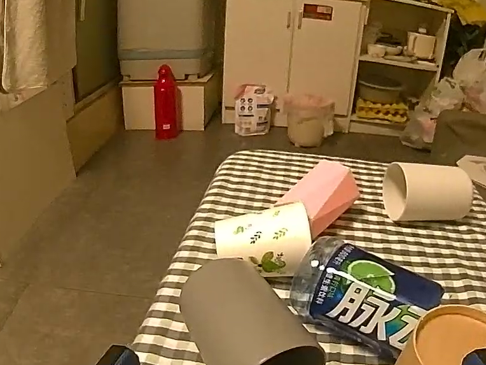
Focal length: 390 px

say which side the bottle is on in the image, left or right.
right
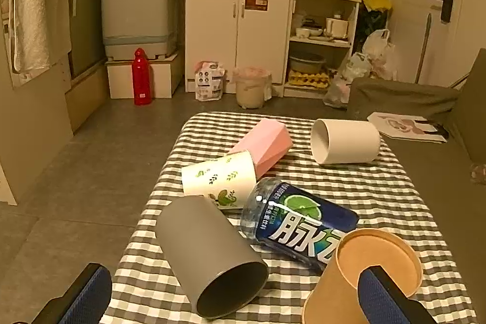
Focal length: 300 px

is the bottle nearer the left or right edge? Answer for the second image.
left
